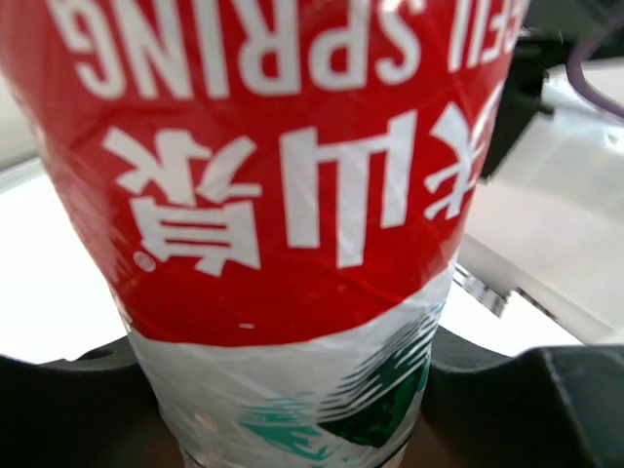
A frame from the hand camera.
[request] closer to camera: the spot at (526,93) or the spot at (474,332)?
[reply] It's the spot at (526,93).
[request] How far away does the spot at (65,84) sit from the point where this was shot?
[reply] Estimated at 53 millimetres.
[request] Is the spot at (114,39) out past 37 millimetres from the camera?
[reply] yes
[request] Say the depth of the spot at (22,272).
[reply] About 478 millimetres.
[request] How far would I have to move to get from the spot at (65,84) to the spot at (474,332) in a straight line?
[reply] They're about 698 millimetres apart.
[request] Depth reading at the spot at (369,191)?
[reply] Around 60 millimetres.
[request] how far away is the spot at (206,85) from the camera in this shot
[reply] 51 millimetres, roughly.
[request] Estimate, in the real 3D scene, the distance from the spot at (206,85) to the spot at (22,272).
[reply] 559 millimetres
